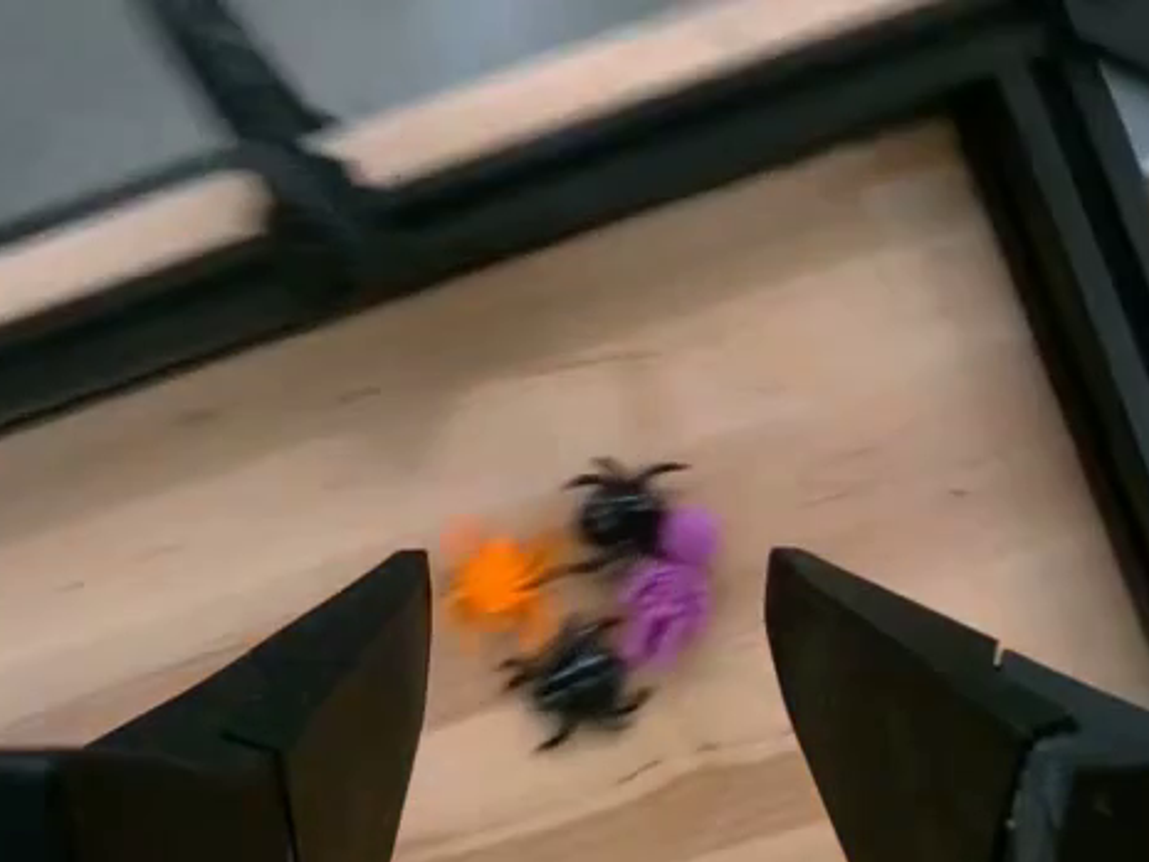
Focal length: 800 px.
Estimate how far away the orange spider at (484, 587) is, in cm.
18.1
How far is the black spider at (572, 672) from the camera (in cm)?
18.0
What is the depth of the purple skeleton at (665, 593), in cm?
17.5
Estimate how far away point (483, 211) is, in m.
0.17
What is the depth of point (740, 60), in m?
0.16
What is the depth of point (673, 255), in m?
0.18
